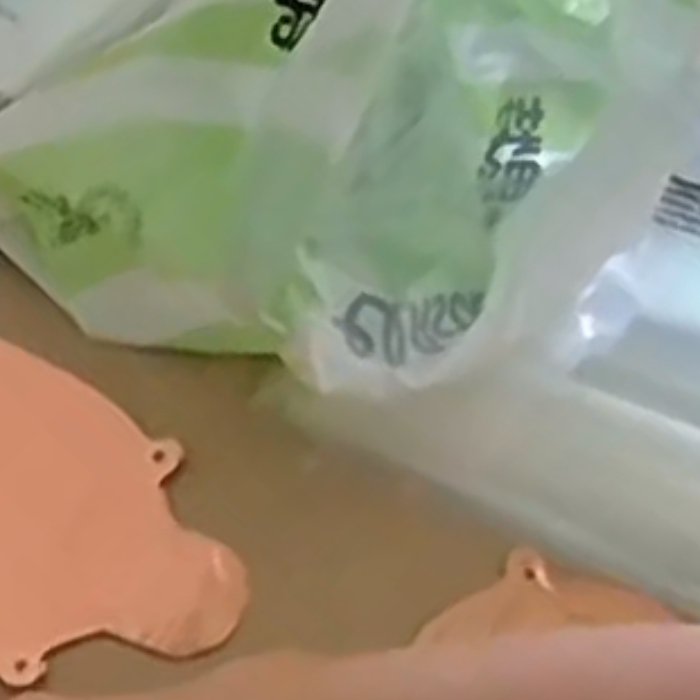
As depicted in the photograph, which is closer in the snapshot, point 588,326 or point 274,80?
point 274,80

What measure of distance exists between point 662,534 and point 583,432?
45 mm

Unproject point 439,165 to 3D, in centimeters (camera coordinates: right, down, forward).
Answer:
(3.7, -7.6, 57.4)

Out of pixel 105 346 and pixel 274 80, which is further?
pixel 105 346

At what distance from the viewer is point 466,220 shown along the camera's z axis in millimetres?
568

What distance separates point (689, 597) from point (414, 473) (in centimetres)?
10.0

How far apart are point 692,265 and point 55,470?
267 mm

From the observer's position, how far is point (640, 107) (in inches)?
20.61

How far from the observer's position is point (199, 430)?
1.703 ft

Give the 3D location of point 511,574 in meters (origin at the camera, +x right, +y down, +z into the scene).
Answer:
(0.055, 0.076, 0.490)

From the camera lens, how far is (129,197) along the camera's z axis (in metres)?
0.479

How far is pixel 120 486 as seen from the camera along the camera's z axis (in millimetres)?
507

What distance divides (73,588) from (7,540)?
0.030 meters

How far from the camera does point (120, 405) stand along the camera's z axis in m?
0.527

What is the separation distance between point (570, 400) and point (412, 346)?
62mm

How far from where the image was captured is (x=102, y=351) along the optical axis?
21.32 inches

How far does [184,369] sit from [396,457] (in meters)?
0.089

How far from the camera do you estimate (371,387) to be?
1.565ft

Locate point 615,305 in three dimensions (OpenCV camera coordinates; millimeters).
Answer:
(107, -18, 572)

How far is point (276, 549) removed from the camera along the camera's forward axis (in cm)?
49.2

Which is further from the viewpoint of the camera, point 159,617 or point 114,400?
point 114,400
